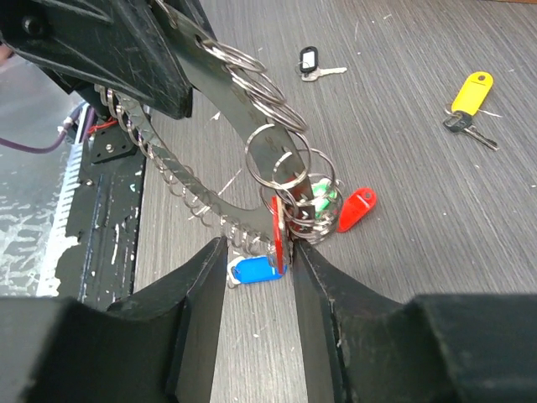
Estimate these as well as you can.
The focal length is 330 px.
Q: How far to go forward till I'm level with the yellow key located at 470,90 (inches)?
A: 7.9 in or so.
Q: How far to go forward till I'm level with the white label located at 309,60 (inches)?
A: 12.5 in or so.
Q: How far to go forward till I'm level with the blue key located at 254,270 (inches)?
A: 2.5 in or so.
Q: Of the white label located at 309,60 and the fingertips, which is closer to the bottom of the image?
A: The fingertips are nearer the bottom of the image than the white label located at 309,60.
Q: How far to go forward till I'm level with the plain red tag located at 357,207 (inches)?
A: 4.1 in or so.
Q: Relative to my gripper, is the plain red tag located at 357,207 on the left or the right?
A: I'm going with right.
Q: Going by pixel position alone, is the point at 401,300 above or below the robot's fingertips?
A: The point at 401,300 appears below the robot's fingertips in the photo.
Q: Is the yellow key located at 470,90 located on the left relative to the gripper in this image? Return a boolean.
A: False
